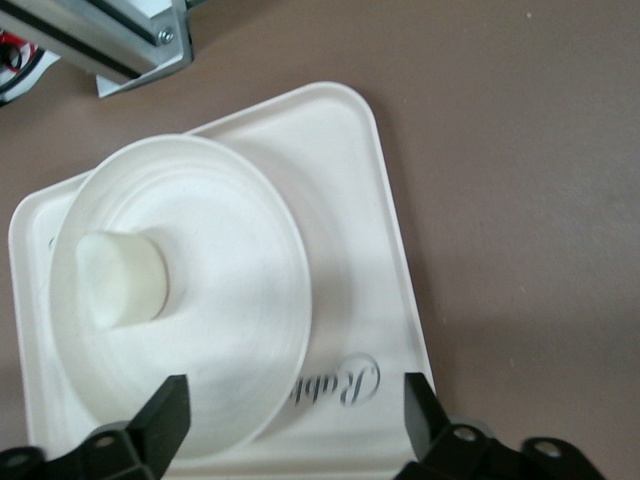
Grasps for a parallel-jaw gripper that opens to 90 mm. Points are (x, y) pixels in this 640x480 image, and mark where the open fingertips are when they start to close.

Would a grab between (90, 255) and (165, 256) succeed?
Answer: Yes

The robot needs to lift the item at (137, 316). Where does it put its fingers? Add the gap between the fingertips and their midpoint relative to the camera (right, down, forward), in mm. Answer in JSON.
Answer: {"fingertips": [[108, 223], [147, 334]], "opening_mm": 87, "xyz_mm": [-139, 25, 273]}

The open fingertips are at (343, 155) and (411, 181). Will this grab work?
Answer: No

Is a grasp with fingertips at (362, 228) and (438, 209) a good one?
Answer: No

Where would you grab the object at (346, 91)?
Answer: [[297, 182], [415, 105]]

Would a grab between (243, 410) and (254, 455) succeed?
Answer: Yes

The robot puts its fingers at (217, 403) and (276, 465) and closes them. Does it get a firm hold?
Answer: Yes

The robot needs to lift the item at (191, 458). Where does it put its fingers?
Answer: [[237, 410], [259, 456]]

